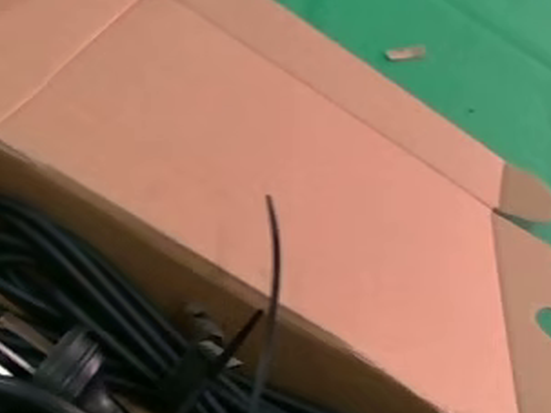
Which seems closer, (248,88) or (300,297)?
(300,297)

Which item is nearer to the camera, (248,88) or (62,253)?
(62,253)

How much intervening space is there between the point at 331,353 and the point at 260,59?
0.185 m

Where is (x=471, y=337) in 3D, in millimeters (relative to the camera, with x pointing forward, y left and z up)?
(314, -86, -58)

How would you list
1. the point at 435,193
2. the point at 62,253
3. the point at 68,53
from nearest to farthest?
1. the point at 62,253
2. the point at 68,53
3. the point at 435,193

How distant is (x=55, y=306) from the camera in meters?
0.252

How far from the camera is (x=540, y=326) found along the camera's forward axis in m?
0.346

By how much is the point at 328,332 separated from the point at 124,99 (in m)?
0.128

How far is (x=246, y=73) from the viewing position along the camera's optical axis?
0.372m

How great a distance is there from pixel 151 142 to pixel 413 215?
0.479ft

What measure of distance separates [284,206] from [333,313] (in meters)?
0.058

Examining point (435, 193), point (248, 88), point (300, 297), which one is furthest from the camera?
point (435, 193)

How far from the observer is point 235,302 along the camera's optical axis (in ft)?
0.853

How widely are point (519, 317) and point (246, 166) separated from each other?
0.495 ft

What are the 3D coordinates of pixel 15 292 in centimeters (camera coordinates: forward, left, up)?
(25.0, 9.1, -3.0)

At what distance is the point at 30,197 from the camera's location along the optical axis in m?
0.253

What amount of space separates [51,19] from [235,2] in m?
0.126

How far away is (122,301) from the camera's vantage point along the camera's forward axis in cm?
25.1

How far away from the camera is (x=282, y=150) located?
0.342m

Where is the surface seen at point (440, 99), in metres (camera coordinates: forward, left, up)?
(0.454, -0.106, 0.069)

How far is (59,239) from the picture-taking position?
24.9cm

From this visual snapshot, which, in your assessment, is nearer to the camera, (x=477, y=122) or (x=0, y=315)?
(x=0, y=315)

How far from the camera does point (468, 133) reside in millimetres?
451
